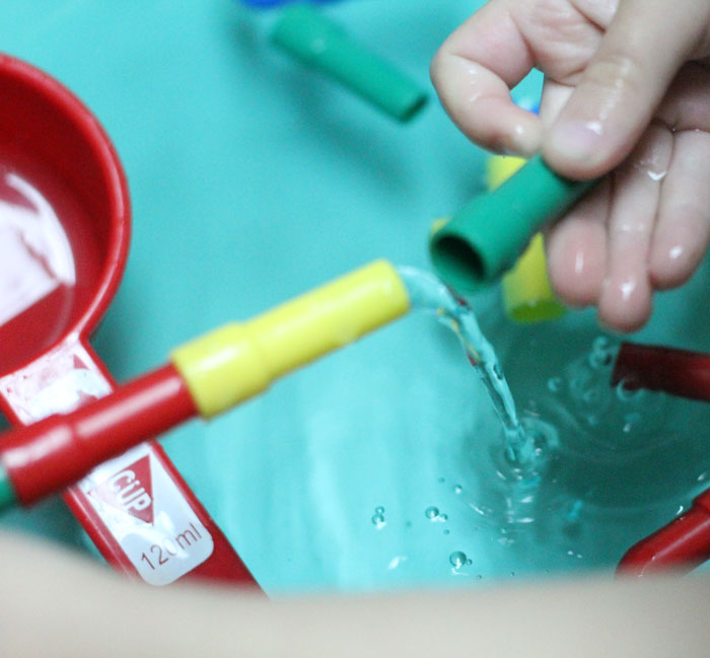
| the yellow plastic pipe connector near (289, 336) - width | 13 mm. |
| the yellow plastic pipe connector near (289, 336) distance from lens | 278 mm. |
| the green plastic pipe near (500, 226) z-depth | 306 mm. |
| the green plastic pipe near (500, 226) - width | 16 mm. |
| real length of the yellow plastic pipe connector near (289, 336) | 49 mm. |
